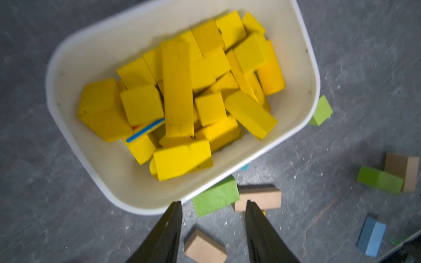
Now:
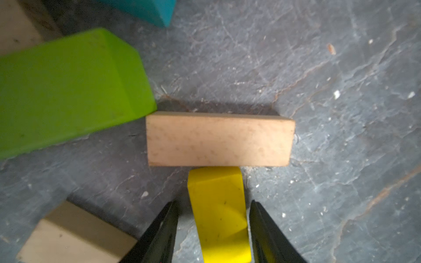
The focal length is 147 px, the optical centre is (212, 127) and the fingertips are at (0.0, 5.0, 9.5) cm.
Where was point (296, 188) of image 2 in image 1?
[284, 215]
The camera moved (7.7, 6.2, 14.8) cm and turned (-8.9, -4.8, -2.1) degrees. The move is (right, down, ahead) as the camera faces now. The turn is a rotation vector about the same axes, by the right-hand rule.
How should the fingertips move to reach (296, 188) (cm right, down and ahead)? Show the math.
Match in image 1: (284, 215)
Lens distortion: small
Corrected for the turn = (284, 215) rotated by (8.9, 4.8, 2.1) degrees = (291, 192)
Shift in x = 291 - 296 = -5 px, too small to triangulate
Estimated depth ~ 9.8 cm
Right of the camera ~ 5.6 cm
Down from the camera ~ 3.8 cm
Offset = (right, down, depth) - fingertips = (5.6, 3.8, 9.8) - (0.0, 5.0, 9.5) = (5.6, -1.2, 0.3) cm
Between the fingers? no
